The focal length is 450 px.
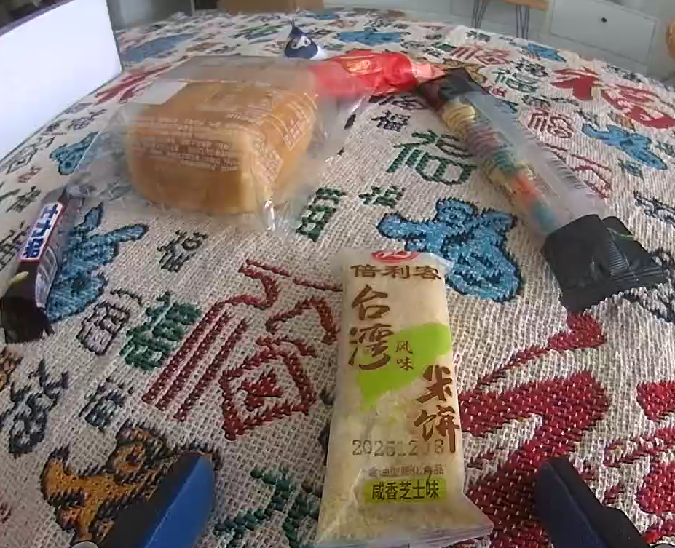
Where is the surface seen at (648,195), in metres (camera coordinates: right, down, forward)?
(0.168, -0.050, 0.202)

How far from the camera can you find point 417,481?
0.09m

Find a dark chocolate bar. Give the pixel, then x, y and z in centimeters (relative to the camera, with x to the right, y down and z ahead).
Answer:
[34,265], at (-12.4, -0.8, 15.5)

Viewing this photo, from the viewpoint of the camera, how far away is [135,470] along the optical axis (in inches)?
4.39

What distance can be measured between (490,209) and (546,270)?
0.04 meters

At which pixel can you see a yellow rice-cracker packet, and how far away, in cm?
[398,410], 10.5 cm

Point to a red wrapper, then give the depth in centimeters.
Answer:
[369, 72], 26.3 centimeters

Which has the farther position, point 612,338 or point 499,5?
point 499,5

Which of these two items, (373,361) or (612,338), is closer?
(373,361)

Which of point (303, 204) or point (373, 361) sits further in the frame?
point (303, 204)

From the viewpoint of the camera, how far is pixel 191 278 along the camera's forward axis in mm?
168

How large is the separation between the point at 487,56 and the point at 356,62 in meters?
0.17

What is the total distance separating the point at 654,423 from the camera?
110 millimetres

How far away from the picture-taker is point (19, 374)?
0.456 feet

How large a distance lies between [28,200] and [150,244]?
0.423ft

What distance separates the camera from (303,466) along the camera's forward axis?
0.11 m

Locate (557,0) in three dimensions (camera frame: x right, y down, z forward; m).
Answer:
(1.158, -1.582, 1.950)

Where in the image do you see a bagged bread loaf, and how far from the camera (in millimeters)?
(223, 145), 158 millimeters

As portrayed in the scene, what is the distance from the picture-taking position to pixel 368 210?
7.48 inches

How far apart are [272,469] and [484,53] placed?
0.40 metres

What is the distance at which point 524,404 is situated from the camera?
0.12 meters
